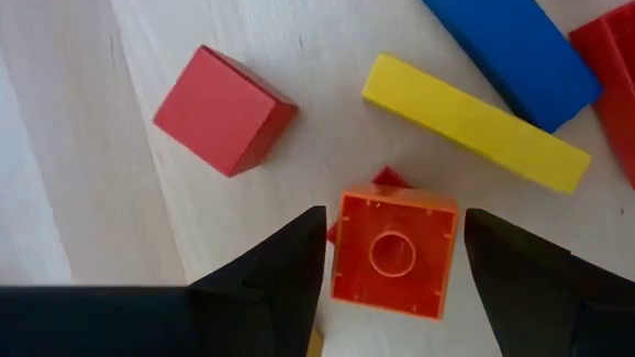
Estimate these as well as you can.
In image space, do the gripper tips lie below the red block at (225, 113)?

yes

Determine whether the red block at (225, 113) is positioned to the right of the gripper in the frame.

no

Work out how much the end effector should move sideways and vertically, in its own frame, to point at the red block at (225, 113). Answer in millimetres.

left by 50, up by 32

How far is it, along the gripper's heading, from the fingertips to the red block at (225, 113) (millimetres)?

12

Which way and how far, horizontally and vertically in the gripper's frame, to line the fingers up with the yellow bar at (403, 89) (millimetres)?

right by 5, up by 39

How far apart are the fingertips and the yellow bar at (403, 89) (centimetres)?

4

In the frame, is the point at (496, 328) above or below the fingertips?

below

